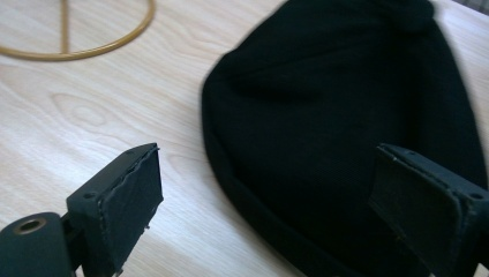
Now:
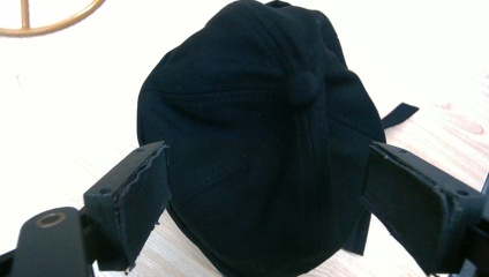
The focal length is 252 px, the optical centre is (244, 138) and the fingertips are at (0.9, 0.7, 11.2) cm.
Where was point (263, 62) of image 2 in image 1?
[355, 17]
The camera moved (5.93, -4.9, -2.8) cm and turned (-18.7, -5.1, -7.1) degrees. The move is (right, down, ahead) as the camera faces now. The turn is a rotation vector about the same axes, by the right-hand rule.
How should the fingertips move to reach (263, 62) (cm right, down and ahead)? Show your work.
Match in image 1: (355, 17)
Lens distortion: small
Corrected for the turn = (355, 17) rotated by (18.7, 5.1, 7.1) degrees = (441, -97)
Shift in x = 441 − 263 = 178 px
Pixels from centre = 441 − 244 = 197 px
Depth = (focal length × move right − pixels from centre × move ahead) ÷ shift = (252 × 5.93 − 197 × (-2.8)) ÷ 178 = (1494.36 − (-551.6)) ÷ 178 = 2045.96 ÷ 178 = 11.5 cm
Right of the camera = (x − centre x) × depth ÷ focal length = (263 − 244) × 11.5 ÷ 252 = 0.9 cm
Down from the camera = (y − centre y) × depth ÷ focal length = (62 − 138) × 11.5 ÷ 252 = -3.5 cm
Offset = (right, down, depth) − fingertips = (0.9, -3.5, 11.5) − (0.9, 0.7, 11.2) = (0.0, -4.2, 0.3) cm
Would the fingertips close on that exact spot? no
